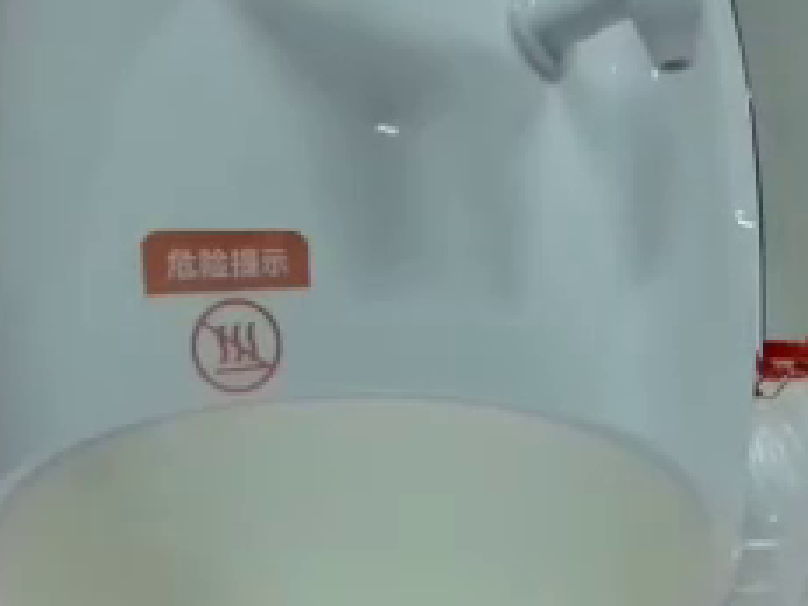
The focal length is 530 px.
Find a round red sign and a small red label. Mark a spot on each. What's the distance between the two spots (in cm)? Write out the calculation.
Round red sign: pixel (236, 348), depth ≈ 12.8 cm
Small red label: pixel (229, 267), depth ≈ 12.7 cm
Offset in the image plane ≈ 2.0 cm
Depth offset = 12.8 − 12.7 = 0.1 cm
Distance = √(offset in the image plane² + depth offset²) = √(2.0² + 0.1²) = 2.0 cm
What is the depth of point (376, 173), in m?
0.139
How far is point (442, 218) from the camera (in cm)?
14.4
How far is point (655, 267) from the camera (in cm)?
15.7
